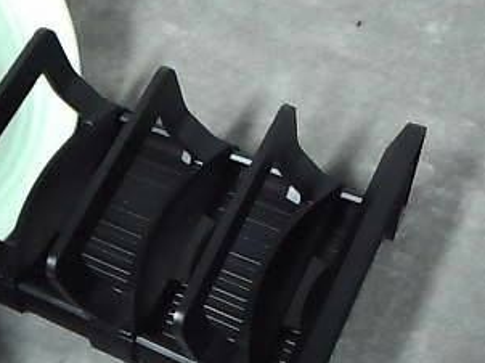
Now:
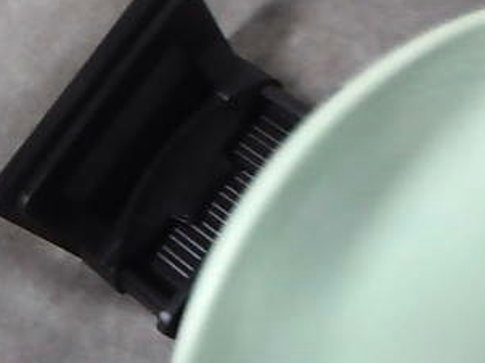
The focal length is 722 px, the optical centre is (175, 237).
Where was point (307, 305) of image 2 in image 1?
out of view
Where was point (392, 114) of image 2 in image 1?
out of view
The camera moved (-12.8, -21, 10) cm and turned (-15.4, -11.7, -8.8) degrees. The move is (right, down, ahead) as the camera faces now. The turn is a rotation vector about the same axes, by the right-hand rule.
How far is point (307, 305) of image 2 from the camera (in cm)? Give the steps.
Match in image 1: out of view, so can't triangulate
Estimated depth ≈ 19.4 cm
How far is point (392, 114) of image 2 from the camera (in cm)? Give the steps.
Match in image 1: out of view, so can't triangulate
Estimated depth ≈ 16.8 cm
